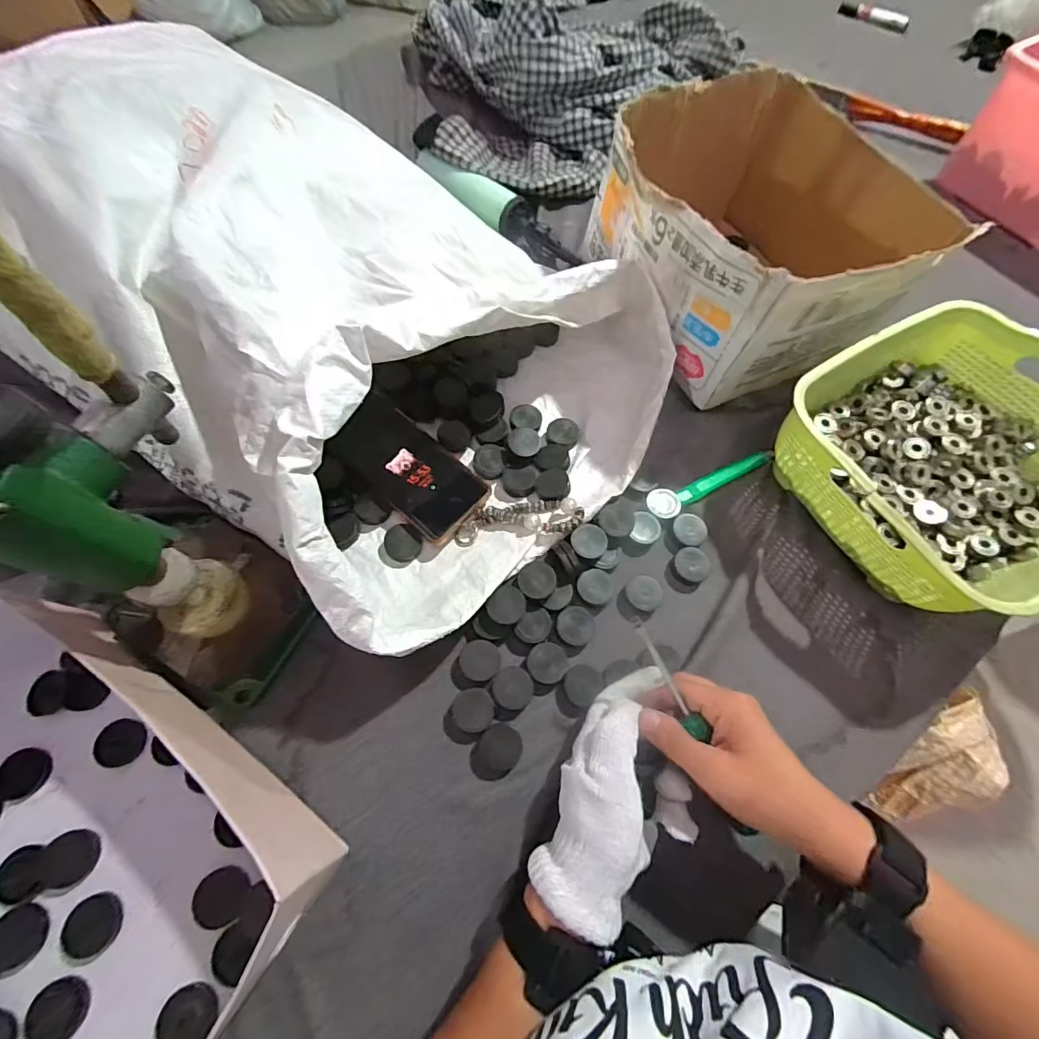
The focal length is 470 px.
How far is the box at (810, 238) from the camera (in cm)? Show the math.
Edge pixels: (686, 397), (957, 209)
True size ≈ 34.8 cm
Size in the image = sqrt((957 - 686)^2 + (397 - 209)^2) = 330 px
Distance from the camera = focal length * true size / size in the image = 470 * 34.8 / 330 = 49.6 cm
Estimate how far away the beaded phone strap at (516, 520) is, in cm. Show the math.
Edge pixels: (455, 531), (585, 519)
True size ≈ 11.8 cm
Size in the image = sqrt((585 - 455)^2 + (531 - 519)^2) = 131 px
Distance from the camera = focal length * true size / size in the image = 470 * 11.8 / 131 = 42.3 cm
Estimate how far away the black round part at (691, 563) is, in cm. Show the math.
Edge pixels: (672, 565), (711, 565)
True size ≈ 3.6 cm
Size in the image = 711 - 672 = 39 px
Distance from the camera = focal length * true size / size in the image = 470 * 3.6 / 39 = 43.4 cm
